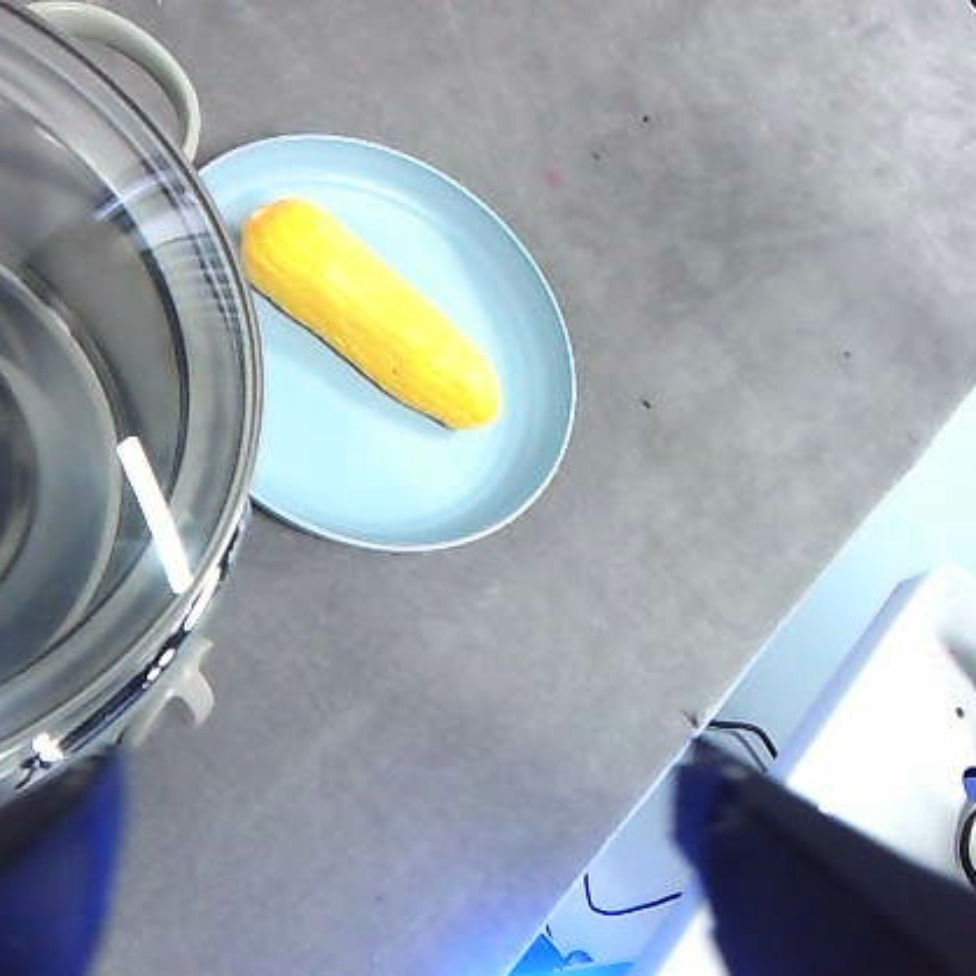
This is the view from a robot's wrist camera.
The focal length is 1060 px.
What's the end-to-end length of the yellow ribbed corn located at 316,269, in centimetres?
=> 13.6 centimetres
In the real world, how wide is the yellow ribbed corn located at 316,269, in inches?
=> 1.6 inches
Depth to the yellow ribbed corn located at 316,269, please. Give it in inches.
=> 17.6 inches
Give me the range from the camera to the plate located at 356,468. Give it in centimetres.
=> 46.1 centimetres
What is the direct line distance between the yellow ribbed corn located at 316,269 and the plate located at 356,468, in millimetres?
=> 85 millimetres
